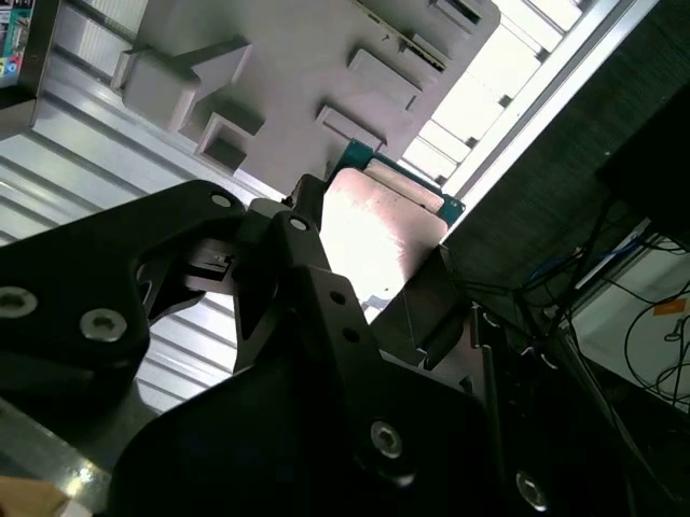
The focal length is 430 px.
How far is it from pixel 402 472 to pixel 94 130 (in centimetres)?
39.1

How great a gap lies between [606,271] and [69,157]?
4.213 ft

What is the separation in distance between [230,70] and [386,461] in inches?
11.66

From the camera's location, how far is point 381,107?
12.96 inches

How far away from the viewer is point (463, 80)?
0.32 metres

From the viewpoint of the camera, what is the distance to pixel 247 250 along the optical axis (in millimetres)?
106

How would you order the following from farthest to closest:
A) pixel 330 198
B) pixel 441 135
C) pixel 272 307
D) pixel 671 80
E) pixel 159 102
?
1. pixel 671 80
2. pixel 441 135
3. pixel 159 102
4. pixel 330 198
5. pixel 272 307

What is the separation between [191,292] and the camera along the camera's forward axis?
0.344ft

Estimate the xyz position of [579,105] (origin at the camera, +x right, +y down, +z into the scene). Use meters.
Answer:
(0.608, -0.387, 1.090)

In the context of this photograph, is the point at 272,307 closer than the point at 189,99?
Yes

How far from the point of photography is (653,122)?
43.45 inches

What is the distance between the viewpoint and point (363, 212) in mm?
142

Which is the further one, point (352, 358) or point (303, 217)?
point (303, 217)

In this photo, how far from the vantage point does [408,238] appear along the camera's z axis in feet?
0.48

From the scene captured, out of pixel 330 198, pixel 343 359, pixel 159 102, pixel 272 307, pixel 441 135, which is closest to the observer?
pixel 343 359

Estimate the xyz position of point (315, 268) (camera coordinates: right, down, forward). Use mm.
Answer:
(-6, 3, 92)

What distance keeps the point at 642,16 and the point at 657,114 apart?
102.6 cm

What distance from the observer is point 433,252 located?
15.0cm

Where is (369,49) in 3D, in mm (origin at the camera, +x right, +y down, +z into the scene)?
(19, -151, 310)

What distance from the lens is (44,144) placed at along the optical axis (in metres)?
0.36

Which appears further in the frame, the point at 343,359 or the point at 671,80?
the point at 671,80

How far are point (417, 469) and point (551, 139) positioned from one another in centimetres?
125.8

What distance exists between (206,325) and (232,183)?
0.556 feet
